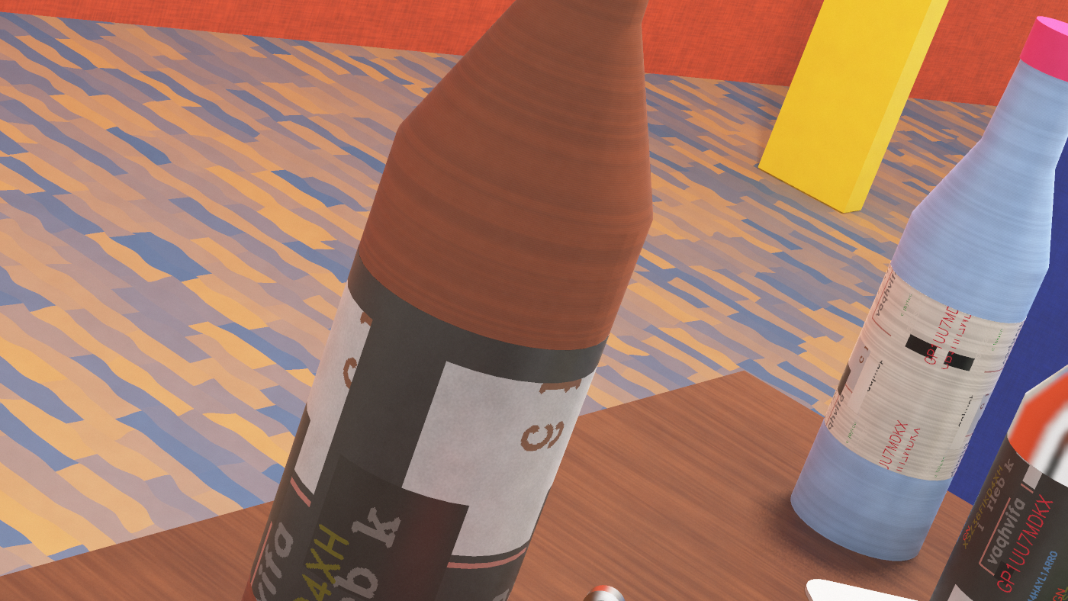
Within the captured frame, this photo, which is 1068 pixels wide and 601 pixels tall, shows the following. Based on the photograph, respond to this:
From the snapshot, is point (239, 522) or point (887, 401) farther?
point (887, 401)

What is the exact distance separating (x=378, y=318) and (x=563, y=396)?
5.6 cm

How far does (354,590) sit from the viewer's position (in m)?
0.617

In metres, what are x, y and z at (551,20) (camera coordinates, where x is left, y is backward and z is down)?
(-0.005, -0.579, -0.074)

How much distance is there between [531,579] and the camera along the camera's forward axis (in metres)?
0.798

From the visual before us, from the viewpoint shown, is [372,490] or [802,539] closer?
[372,490]

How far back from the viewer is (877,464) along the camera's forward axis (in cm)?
90.3

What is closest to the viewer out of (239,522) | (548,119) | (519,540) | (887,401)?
(548,119)

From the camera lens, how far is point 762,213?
384.0 cm

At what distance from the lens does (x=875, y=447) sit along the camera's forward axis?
0.902 metres

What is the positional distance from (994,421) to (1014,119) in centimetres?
52.2

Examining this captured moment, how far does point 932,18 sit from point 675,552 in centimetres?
317.4

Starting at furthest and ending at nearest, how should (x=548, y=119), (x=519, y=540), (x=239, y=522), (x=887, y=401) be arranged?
(x=887, y=401) → (x=239, y=522) → (x=519, y=540) → (x=548, y=119)

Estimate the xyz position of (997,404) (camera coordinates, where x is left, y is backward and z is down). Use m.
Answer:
(-0.289, -1.356, 0.065)

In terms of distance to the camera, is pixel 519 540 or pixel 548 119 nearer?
pixel 548 119

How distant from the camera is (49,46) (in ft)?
11.064

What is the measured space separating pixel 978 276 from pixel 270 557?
0.357 m

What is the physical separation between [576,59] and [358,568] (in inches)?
6.18

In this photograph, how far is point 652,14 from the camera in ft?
14.496

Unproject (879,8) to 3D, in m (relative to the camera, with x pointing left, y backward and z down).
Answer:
(-0.624, -3.920, -0.527)

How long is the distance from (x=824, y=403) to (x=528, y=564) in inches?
90.91

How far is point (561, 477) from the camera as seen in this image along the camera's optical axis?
0.886 meters

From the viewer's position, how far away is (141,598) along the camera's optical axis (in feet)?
2.290
